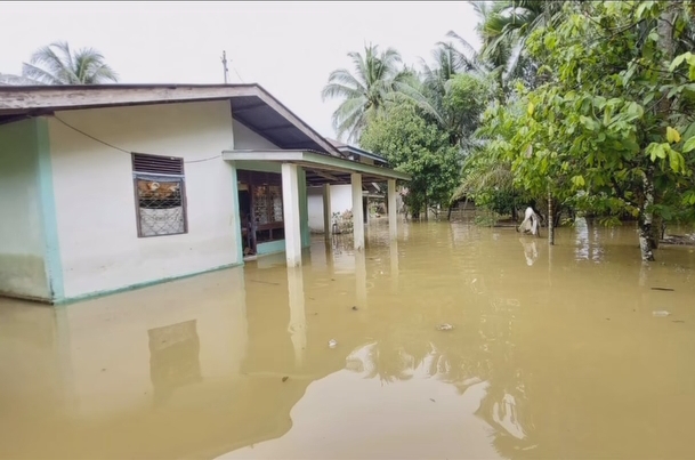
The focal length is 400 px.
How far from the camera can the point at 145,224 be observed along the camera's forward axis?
7141mm

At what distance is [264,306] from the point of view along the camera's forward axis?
219 inches

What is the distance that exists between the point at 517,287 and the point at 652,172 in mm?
2999

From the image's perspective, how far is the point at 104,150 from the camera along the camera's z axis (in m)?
6.53

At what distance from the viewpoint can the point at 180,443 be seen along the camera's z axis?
7.94ft

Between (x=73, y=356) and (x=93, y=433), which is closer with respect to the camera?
(x=93, y=433)

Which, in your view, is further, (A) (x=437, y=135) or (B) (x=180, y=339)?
(A) (x=437, y=135)

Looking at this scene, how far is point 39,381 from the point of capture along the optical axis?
337cm

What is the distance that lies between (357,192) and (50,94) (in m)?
7.65

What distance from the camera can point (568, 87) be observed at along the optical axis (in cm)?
606

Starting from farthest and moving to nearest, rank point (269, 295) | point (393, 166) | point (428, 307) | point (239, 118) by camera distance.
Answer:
point (393, 166) → point (239, 118) → point (269, 295) → point (428, 307)

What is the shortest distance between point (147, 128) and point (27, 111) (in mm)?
2117

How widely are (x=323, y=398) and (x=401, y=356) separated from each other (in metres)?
0.98

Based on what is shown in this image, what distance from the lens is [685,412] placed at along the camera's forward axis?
254 centimetres

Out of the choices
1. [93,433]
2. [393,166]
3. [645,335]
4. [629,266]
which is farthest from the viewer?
[393,166]

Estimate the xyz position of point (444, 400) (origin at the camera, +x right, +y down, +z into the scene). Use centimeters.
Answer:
(68, 119, 283)

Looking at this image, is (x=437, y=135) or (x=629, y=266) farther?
(x=437, y=135)

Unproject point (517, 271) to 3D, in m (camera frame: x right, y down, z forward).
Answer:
(3.15, 0.76, 7.48)

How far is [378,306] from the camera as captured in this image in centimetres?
531

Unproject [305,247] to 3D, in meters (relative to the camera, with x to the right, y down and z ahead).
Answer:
(-1.29, 0.52, 12.30)

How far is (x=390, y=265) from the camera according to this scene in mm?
8648

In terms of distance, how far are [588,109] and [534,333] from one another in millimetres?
2746

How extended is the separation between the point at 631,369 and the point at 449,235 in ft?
37.9
